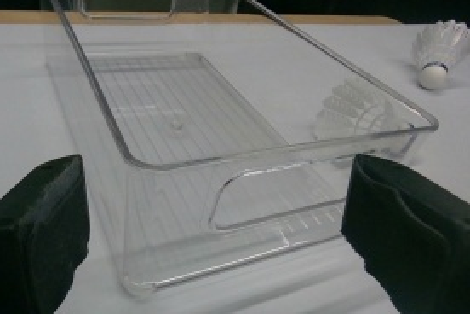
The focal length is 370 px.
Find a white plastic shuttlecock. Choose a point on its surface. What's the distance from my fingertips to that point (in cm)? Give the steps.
Where the fingertips would meet: at (207, 177), depth ≈ 10.8 cm
White plastic shuttlecock: at (445, 41), depth ≈ 42.0 cm
Forward = object depth - fingertip depth = 42.0 - 10.8 = 31.2 cm
Right of the fingertips ≈ 28.7 cm
Down from the fingertips ≈ -16.9 cm
Straight-line distance = √(forward² + right² + down²) = √(31.2² + 28.7² + (-16.9)²) = 45.6 cm
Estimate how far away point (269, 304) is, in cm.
18.1
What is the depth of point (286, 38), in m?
0.262
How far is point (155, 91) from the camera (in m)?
0.316
